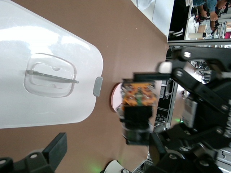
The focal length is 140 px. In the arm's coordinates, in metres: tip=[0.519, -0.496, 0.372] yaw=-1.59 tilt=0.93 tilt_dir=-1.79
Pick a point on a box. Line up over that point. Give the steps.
Box: at (43, 97)
Spot straight below the gripper: (28, 103)
Error right in the picture ≈ 0.033 m
Error up in the picture ≈ 0.003 m
Picture right, in the arm's axes = (cos(yaw), sin(yaw)) = (cos(-1.59), sin(-1.59)) = (-0.019, -1.000)
Picture up, in the arm's axes = (-sin(yaw), cos(yaw)) = (1.000, -0.019)
Move = error right · picture right + error up · picture up = 0.033 · (-0.019, -1.000) + 0.003 · (1.000, -0.019) = (0.002, -0.033) m
Goal = tip + move = (0.519, -0.496) + (0.002, -0.033) = (0.521, -0.529) m
Length of the move = √(0.002² + (-0.033)²) = 0.033 m
Lined up already (within 0.02 m)? 0.033 ≥ 0.02, so no
